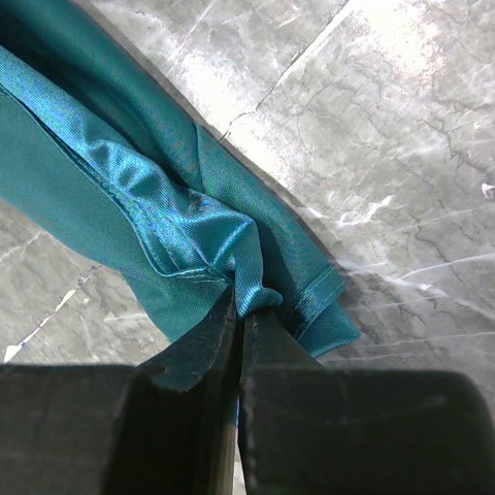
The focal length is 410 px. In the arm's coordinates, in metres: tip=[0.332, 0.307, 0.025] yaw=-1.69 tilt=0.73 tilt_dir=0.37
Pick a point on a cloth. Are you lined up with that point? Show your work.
Cloth: at (37, 103)
Where the gripper would land, going straight down: (256, 286)
Offset right in the image ≈ -0.084 m
Offset up in the image ≈ 0.070 m
Image right, in the arm's axes = (cos(yaw), sin(yaw)) = (cos(-1.69), sin(-1.69)) = (-0.119, -0.993)
Image up, in the arm's axes = (-sin(yaw), cos(yaw)) = (0.993, -0.119)
Move = offset right · image right + offset up · image up = -0.084 · (-0.119, -0.993) + 0.070 · (0.993, -0.119) = (0.080, 0.075) m
Goal = tip + move = (0.332, 0.307) + (0.080, 0.075) = (0.412, 0.382) m
Length of the move = √(0.080² + 0.075²) = 0.110 m
Lined up (within 0.02 m)? 0.110 ≥ 0.02, so no
